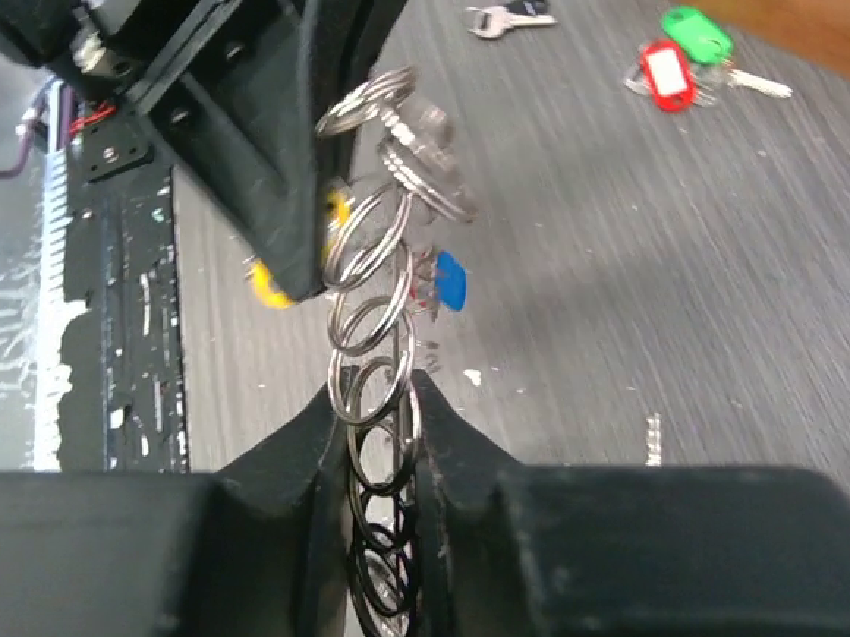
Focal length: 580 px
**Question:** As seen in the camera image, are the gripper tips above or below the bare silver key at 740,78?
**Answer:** below

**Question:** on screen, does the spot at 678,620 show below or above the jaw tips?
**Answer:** below

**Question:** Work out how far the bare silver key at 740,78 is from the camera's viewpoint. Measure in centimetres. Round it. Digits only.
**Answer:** 32

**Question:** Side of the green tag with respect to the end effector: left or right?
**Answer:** right

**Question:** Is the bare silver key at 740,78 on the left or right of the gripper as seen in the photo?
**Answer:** right

